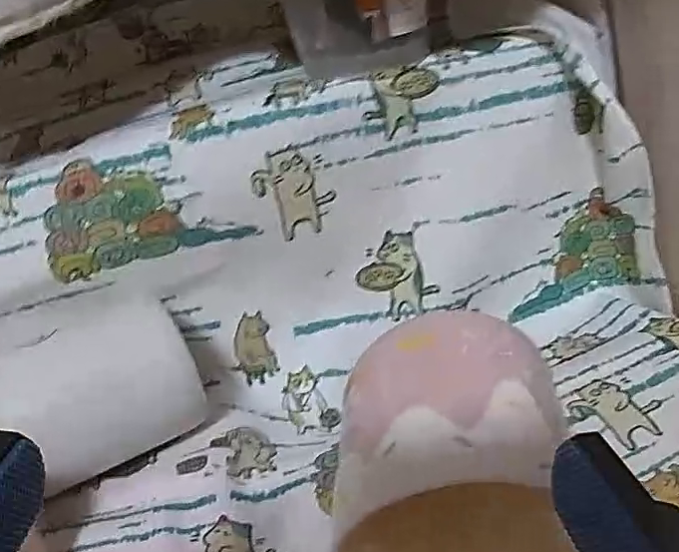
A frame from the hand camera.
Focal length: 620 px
The spot at column 121, row 519 sits 25.9 cm from the camera.
The spot at column 583, row 465 and the spot at column 36, row 415 are 23.5 cm apart.
Of the spot at column 166, row 125 and the spot at column 36, row 415, the lower depth value goes to the spot at column 36, row 415.
Measured from the camera, the spot at column 94, row 283 is 30.4 cm away.
Measured from the camera, the closer of the spot at column 381, row 288 and the spot at column 583, row 465 is the spot at column 583, row 465.
